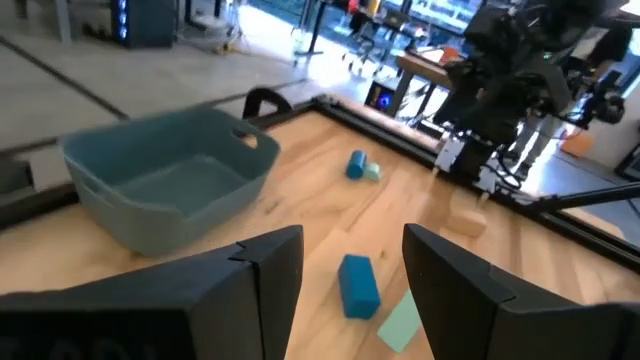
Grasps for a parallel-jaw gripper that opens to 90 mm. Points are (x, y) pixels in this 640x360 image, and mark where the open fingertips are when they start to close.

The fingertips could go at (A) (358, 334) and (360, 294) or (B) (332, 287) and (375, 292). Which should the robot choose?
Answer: B

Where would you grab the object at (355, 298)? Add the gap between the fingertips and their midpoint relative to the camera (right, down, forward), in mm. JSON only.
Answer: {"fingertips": [[326, 287], [382, 296]], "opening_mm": 64, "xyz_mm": [34, 117, 349]}

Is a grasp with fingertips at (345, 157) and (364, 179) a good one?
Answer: Yes

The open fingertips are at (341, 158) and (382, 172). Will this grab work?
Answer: Yes

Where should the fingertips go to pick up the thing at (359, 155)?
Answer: [[342, 161], [383, 178]]

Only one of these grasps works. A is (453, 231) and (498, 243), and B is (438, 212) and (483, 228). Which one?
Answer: B

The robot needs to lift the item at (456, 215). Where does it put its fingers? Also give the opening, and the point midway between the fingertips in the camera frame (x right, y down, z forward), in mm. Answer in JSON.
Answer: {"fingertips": [[440, 213], [486, 238]], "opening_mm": 80, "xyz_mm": [228, 69, 527]}

